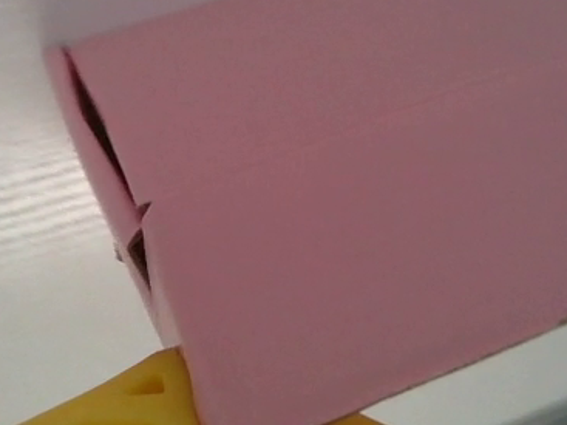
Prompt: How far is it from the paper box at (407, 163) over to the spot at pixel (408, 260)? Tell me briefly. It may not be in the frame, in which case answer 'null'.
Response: Looks like 0.021 m.

